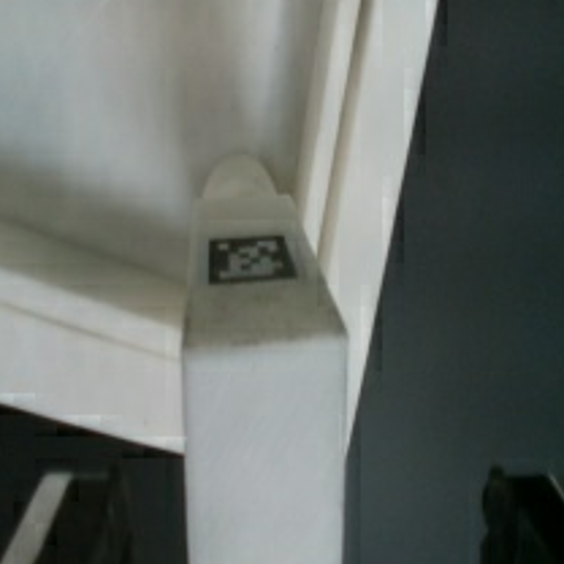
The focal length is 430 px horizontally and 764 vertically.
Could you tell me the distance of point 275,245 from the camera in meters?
0.108

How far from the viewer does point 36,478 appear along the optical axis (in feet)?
0.607

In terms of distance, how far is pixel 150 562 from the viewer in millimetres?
201

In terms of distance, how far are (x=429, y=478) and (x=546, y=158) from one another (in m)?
0.097

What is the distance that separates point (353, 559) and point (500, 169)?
123 mm

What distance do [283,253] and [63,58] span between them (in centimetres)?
10.2

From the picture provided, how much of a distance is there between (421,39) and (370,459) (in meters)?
0.112

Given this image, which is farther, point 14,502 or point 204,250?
point 14,502

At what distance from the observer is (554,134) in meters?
0.186

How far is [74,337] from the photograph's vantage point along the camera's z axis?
0.481 feet

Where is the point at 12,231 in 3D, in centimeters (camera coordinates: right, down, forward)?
(-10.0, -1.0, 15.8)

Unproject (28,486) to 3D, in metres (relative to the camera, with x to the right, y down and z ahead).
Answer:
(-0.110, 0.050, 0.185)

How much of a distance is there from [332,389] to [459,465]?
0.160 metres

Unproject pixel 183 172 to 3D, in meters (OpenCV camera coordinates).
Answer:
(-0.039, -0.024, 0.167)

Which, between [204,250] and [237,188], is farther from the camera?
[237,188]

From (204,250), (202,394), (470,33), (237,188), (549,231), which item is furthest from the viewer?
(549,231)

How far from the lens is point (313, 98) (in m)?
0.159

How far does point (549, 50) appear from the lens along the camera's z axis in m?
0.178

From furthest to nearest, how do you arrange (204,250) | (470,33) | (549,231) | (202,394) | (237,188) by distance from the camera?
1. (549,231)
2. (470,33)
3. (237,188)
4. (204,250)
5. (202,394)

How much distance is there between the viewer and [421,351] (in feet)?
0.646

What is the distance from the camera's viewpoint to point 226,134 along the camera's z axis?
6.53 inches

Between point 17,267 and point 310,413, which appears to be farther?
point 17,267

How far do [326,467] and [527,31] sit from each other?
15.3 centimetres
